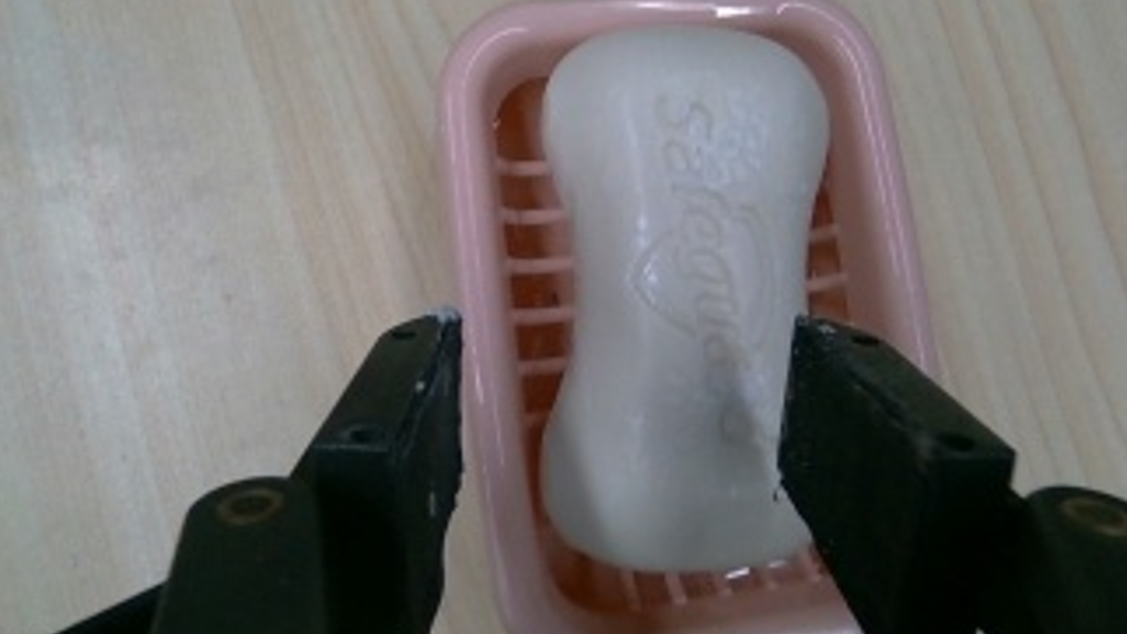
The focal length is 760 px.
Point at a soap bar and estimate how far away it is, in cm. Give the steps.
Location: (684, 299)
Edges: (681, 573), (686, 30)
Size in pixels = √((686 − 681)² + (573 − 30)²) = 543 px
Real size ≈ 9.1 cm
Depth = focal length × real size ÷ size in pixels = 760 × 9.1 ÷ 543 = 12.7 cm
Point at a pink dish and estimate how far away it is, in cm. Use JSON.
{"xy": [484, 159], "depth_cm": 13.3}
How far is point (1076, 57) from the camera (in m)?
0.186
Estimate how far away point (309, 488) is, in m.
0.067
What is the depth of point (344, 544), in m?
0.069
